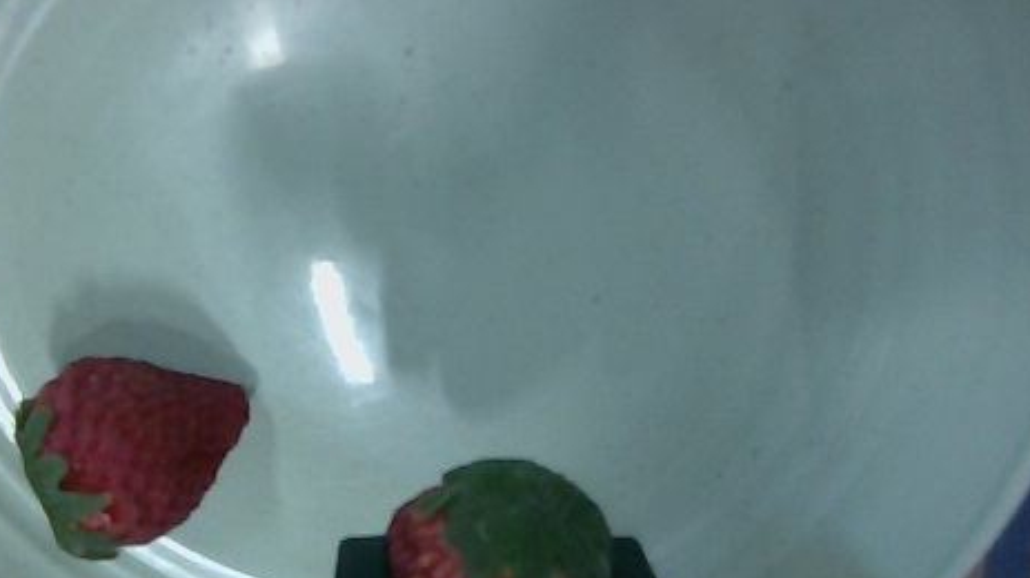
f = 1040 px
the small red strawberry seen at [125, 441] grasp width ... 3.6 centimeters
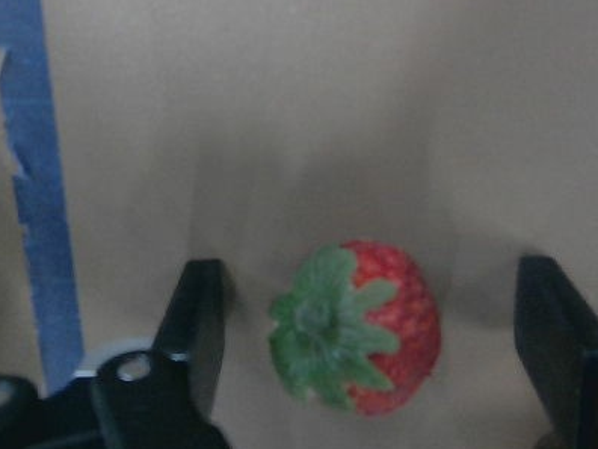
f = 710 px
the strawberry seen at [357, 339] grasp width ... 3.0 centimeters
